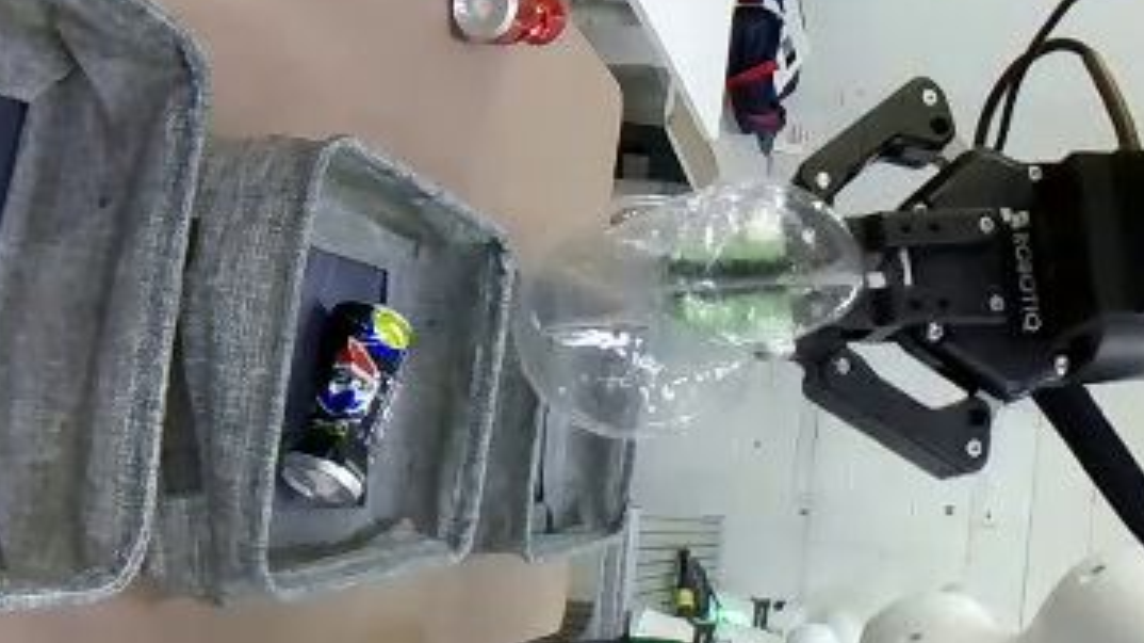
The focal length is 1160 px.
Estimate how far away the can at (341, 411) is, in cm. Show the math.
Actual size ~ 12.2 cm
Edge pixels: (315, 504), (373, 304)
Apparent size = sqrt((373 - 315)**2 + (504 - 304)**2) = 208 px
Depth = focal length * actual size / apparent size = 1160 * 12.2 / 208 = 68.0 cm
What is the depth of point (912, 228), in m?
0.35
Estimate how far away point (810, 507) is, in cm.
363.0
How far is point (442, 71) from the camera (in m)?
0.79
